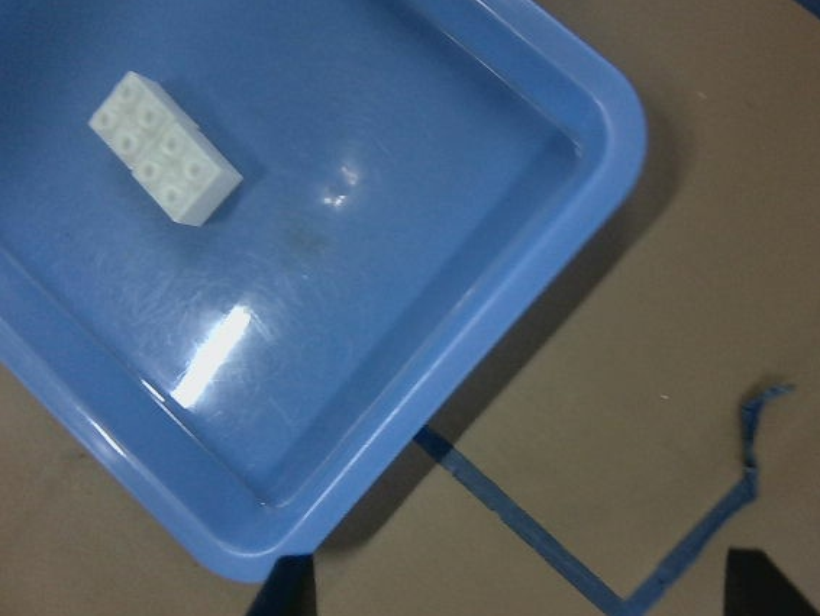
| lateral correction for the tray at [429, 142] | left: 1.1 inches |
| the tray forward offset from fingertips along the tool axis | 5.9 inches |
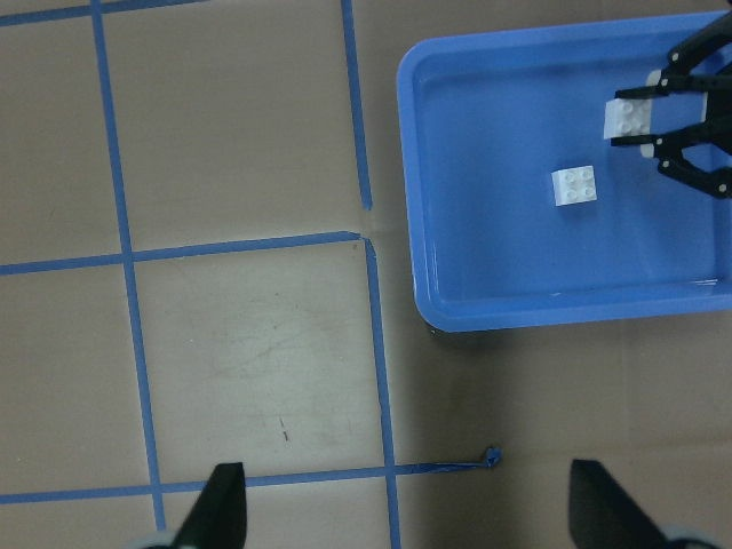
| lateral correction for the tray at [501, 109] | right: 4.4 inches |
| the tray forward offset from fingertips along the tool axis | 14.4 inches |
